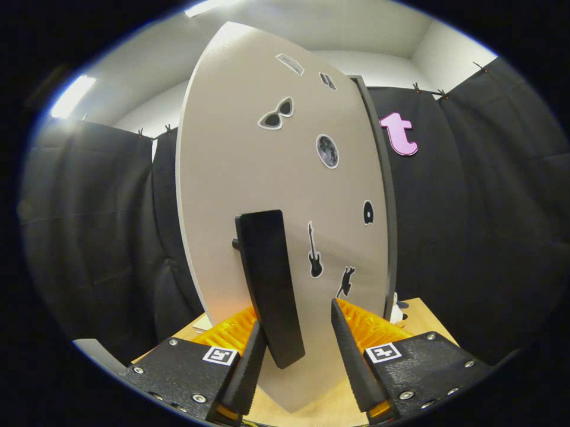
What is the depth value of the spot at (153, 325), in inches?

~29.4 in

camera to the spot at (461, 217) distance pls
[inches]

~27.5 in

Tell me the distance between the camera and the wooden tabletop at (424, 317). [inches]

~20.7 in

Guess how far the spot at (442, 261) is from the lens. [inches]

~29.4 in

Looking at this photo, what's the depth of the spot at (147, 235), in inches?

~36.7 in

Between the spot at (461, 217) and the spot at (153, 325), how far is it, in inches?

~72.5 in

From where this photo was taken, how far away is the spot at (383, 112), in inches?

~33.6 in

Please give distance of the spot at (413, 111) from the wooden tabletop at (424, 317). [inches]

~47.1 in

